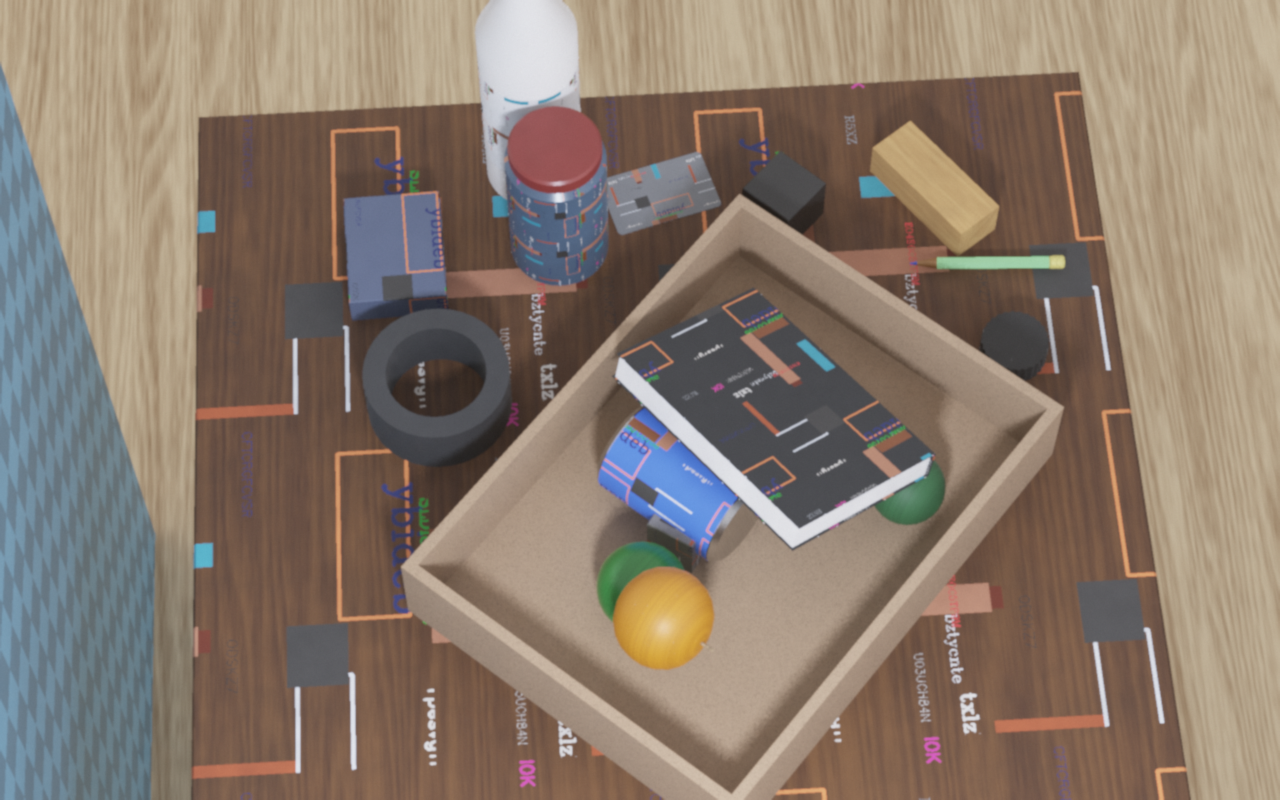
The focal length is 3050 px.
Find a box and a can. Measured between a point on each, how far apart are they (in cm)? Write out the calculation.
Box: pixel (394, 255), depth ≈ 236.4 cm
Can: pixel (672, 486), depth ≈ 222.0 cm
Difference across the image ≈ 27.6 cm
Depth difference = 236.4 − 222.0 = 14.4 cm
Distance = √(difference across the image² + depth difference²) = √(27.6² + 14.4²) = 31.1 cm
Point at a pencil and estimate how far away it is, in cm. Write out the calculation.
Pixel: (993, 262)
Opposite edges: (912, 262), (1064, 262)
Size in pixels = 1064 − 912 = 152 px
Real size ≈ 11.8 cm
Depth = focal length × real size ÷ size in pixels = 3050 × 11.8 ÷ 152 = 236.8 cm
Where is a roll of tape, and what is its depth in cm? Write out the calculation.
Pixel: (422, 346)
Opposite edges: (430, 309), (443, 466)
Size in pixels = √((443 − 430)² + (466 − 309)²) = 158 px
Real size ≈ 12.1 cm
Depth = focal length × real size ÷ size in pixels = 3050 × 12.1 ÷ 158 = 233.6 cm
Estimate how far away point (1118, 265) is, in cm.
329.1
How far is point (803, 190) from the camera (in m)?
2.370
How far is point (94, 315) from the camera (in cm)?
326.6
